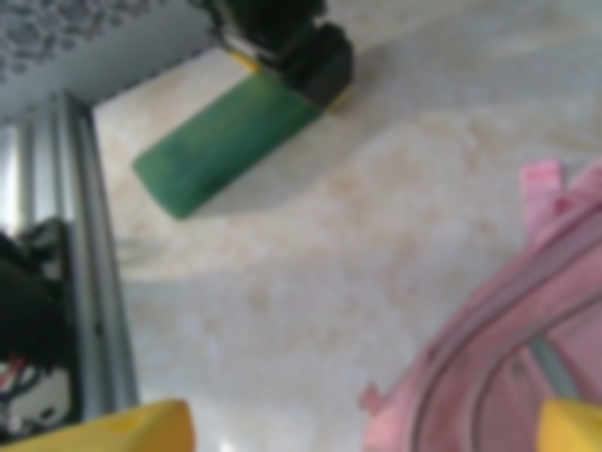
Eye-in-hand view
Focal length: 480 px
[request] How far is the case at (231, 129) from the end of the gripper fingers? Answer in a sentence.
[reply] Distance is 35.9 centimeters.
